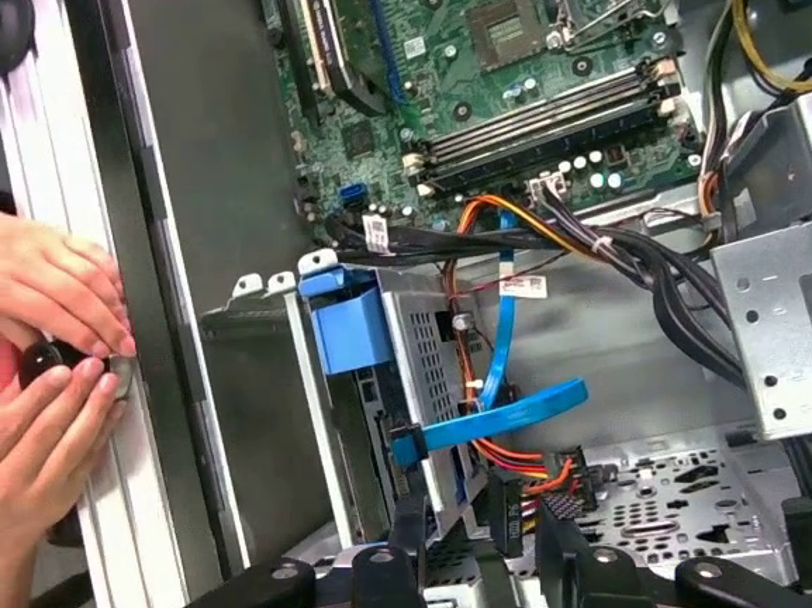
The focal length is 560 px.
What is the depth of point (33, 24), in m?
0.485
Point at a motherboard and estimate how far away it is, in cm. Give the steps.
Position in the image: (442, 79)
Endpoints: (285, 102), (674, 61)
Size in the image = sqrt((674 - 285)^2 + (102 - 61)^2) = 391 px
Physical size: about 24.9 cm
Distance = focal length * physical size / size in the image = 560 * 24.9 / 391 = 35.7 cm
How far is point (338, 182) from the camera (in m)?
0.372
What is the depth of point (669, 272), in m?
0.238
